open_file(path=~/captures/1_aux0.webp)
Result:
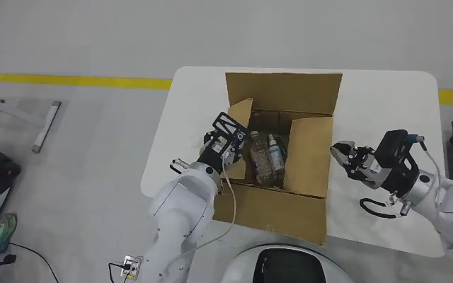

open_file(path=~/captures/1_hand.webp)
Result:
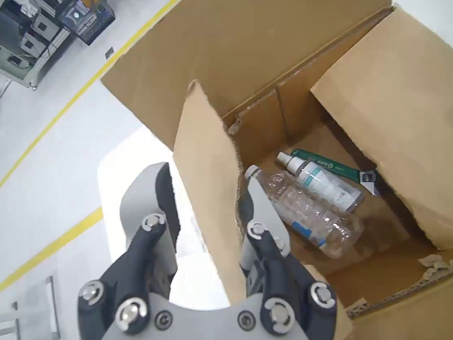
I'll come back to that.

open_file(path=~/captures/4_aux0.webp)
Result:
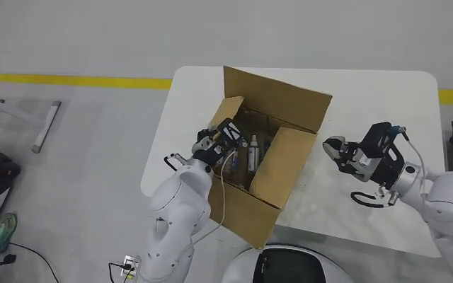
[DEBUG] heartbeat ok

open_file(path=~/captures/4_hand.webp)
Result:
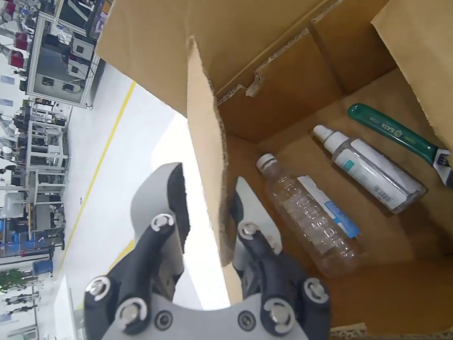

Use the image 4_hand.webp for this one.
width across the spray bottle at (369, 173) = 3.9 centimetres
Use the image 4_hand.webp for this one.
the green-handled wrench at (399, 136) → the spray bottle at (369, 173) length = 5.7 centimetres
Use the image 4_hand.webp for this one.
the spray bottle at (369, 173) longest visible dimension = 14.2 centimetres
